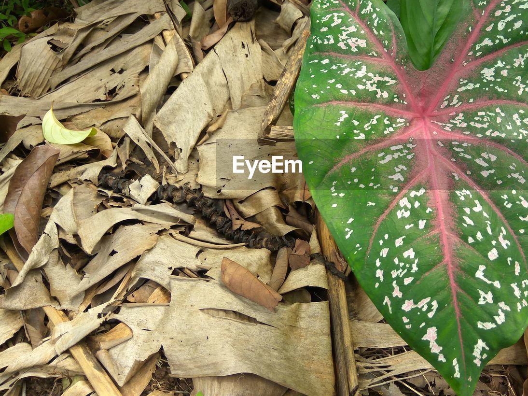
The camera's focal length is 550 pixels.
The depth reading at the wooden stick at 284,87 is 437 mm.
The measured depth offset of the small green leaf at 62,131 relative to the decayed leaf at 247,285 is 71 mm.
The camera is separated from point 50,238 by 423 mm.
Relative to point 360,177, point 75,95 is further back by 184 mm.
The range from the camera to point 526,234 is 303 mm.
